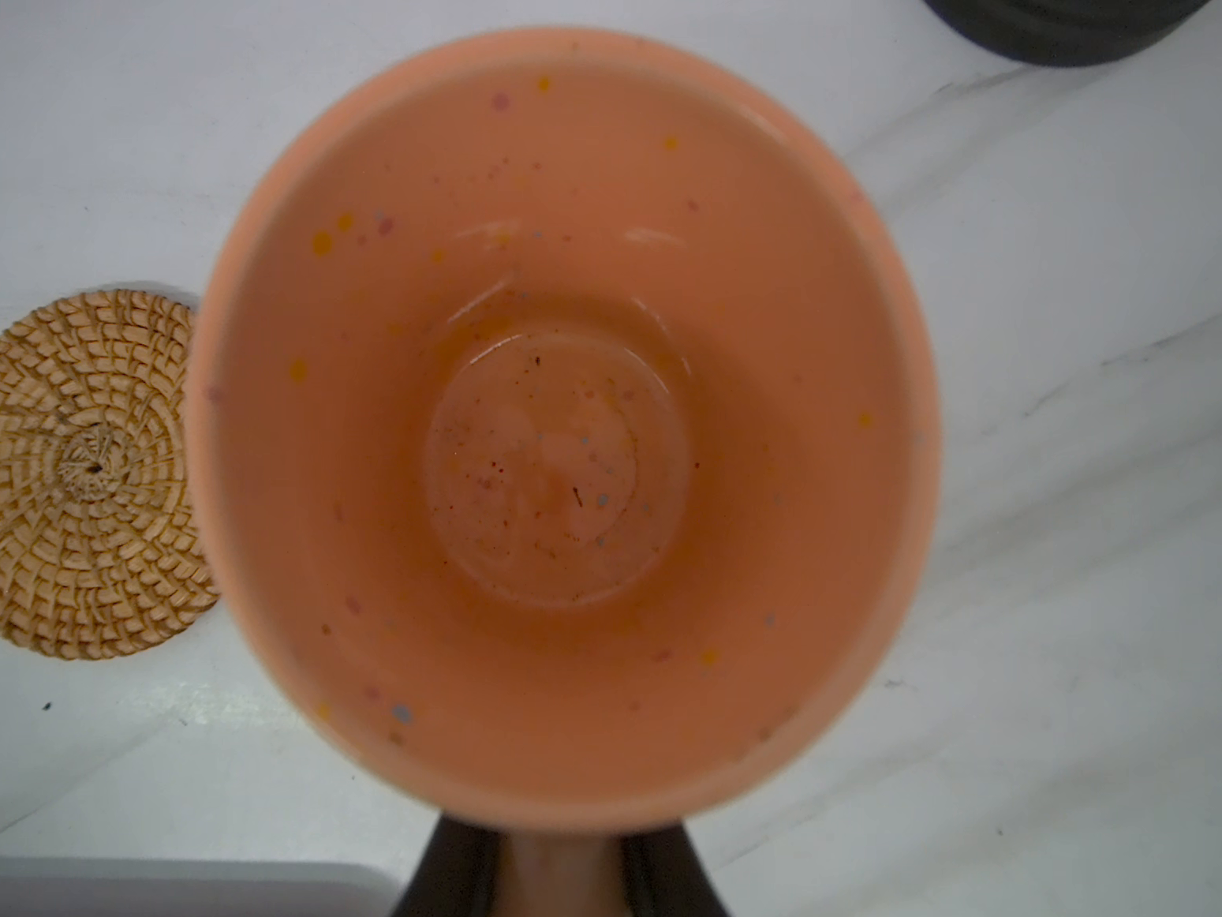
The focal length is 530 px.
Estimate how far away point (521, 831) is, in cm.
6.3
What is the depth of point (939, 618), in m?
0.160
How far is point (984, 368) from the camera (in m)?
0.167
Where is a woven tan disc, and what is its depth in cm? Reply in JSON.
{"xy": [65, 540], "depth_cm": 16.3}
